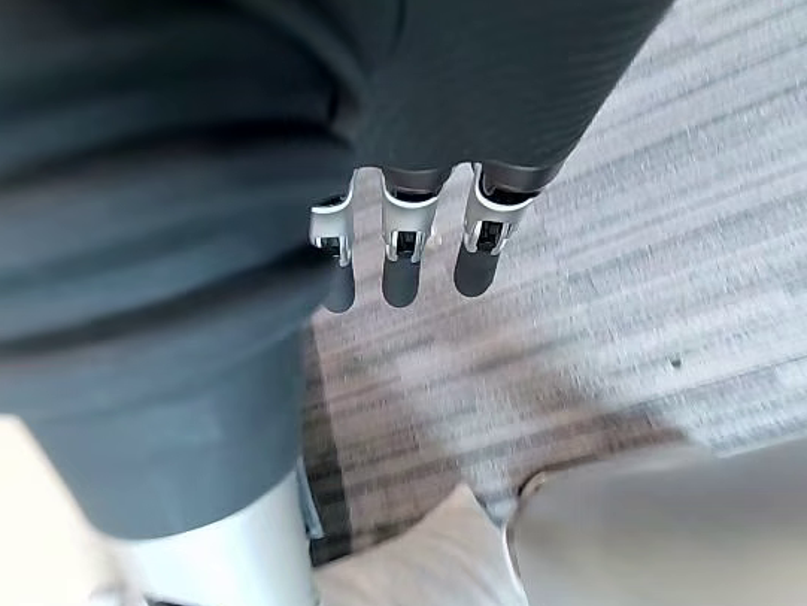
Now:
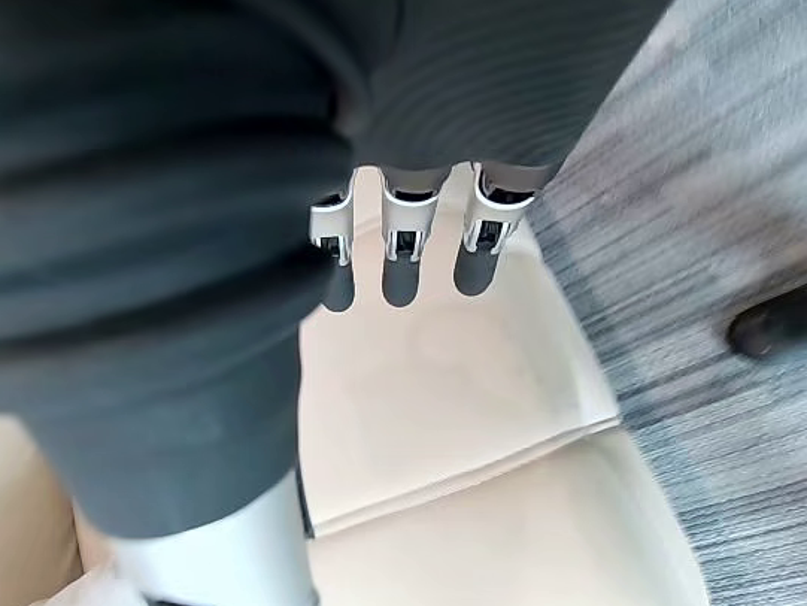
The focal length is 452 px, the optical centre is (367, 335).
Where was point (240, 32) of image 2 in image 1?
on the gripper
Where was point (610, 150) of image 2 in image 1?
[373, 322]
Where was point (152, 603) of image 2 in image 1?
on the gripper
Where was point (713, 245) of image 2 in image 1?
[427, 430]
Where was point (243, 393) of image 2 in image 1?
on the gripper
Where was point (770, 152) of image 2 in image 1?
[479, 364]
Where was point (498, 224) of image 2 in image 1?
on the gripper
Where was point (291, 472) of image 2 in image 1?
on the gripper
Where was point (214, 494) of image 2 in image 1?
on the gripper
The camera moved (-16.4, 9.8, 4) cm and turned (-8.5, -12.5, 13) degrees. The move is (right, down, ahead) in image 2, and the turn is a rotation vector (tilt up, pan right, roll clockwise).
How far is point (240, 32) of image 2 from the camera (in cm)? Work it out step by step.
Same point in image 1: it moves with the camera, so can't triangulate
Depth ≈ 4.2 cm
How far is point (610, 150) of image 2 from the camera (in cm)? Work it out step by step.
Same point in image 1: (373, 322)
Lens distortion: small
With the camera's turn undone = (373, 322) rotated by (8.5, 12.5, -13) degrees = (463, 241)
Shift in x = 463 - 610 = -147 px
Pixels from centre = 463 - 367 = 96 px
Depth = (focal length × move right - pixels from centre × move ahead) / shift = (452 × (-16.4) - 96 × 4) / (-147) = (-7412.8 - 384) / (-147) = -7796.8 / (-147) = 53.0 cm
